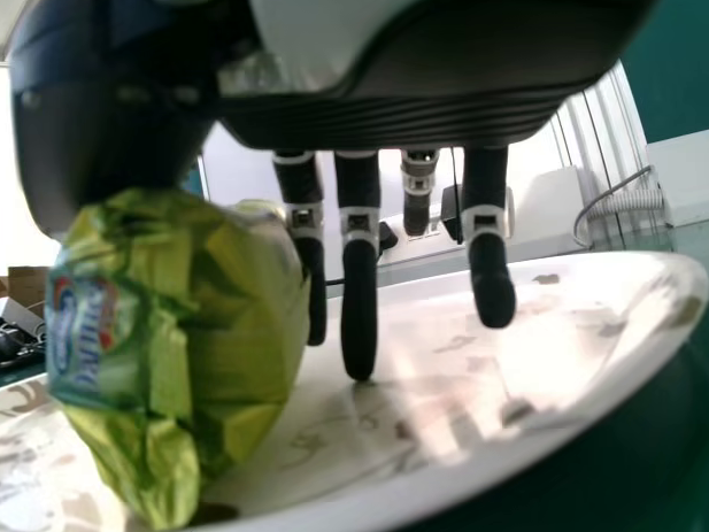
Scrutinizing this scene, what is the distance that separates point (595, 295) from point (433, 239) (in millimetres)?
390

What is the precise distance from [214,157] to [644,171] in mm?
750

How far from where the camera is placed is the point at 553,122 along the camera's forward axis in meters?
0.510

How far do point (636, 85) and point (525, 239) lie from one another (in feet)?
0.830

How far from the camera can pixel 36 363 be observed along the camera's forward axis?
536 mm

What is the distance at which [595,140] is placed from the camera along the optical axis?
48.4 cm

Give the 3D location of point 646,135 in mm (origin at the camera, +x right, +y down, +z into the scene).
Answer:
(358, -163, 446)

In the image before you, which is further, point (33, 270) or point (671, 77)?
point (33, 270)

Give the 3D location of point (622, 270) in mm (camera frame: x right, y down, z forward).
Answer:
(98, 2, 141)

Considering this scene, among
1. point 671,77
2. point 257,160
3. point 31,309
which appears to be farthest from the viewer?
point 31,309

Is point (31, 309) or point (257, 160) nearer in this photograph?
point (257, 160)

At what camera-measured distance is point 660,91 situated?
424 millimetres

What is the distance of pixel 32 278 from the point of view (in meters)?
1.018

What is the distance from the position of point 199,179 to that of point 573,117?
2.342ft

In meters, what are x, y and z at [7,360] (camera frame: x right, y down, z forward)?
(-0.510, 0.137, 0.507)

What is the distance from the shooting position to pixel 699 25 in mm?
373

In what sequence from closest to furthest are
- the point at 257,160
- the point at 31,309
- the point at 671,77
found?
1. the point at 671,77
2. the point at 257,160
3. the point at 31,309

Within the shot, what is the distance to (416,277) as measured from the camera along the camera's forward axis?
1.734 ft

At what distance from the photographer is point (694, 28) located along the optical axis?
0.378 m

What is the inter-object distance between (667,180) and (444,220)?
0.254 meters

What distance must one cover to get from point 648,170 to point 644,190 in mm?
31

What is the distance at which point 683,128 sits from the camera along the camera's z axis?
0.414 metres
